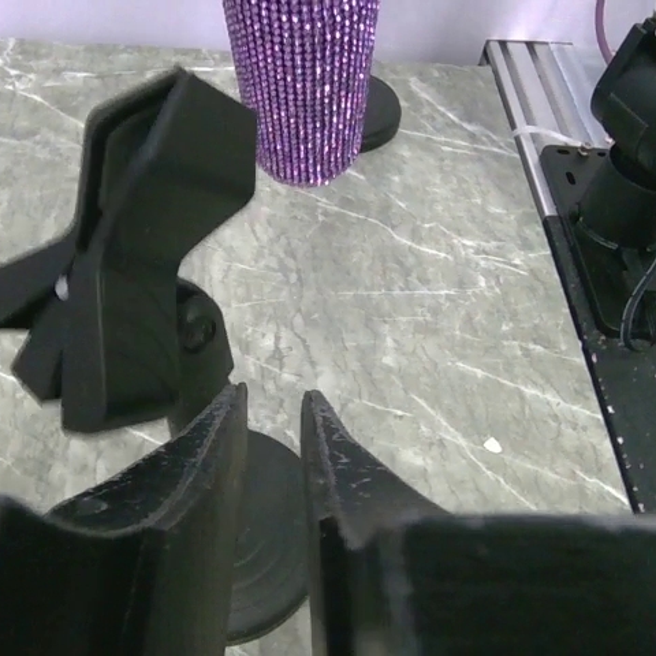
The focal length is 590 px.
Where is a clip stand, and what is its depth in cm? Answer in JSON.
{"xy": [123, 356], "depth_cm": 12.5}
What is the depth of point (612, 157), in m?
0.404
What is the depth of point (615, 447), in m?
0.350
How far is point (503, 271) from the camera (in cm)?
42.9
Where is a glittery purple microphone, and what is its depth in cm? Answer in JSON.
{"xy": [301, 40], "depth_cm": 13.5}
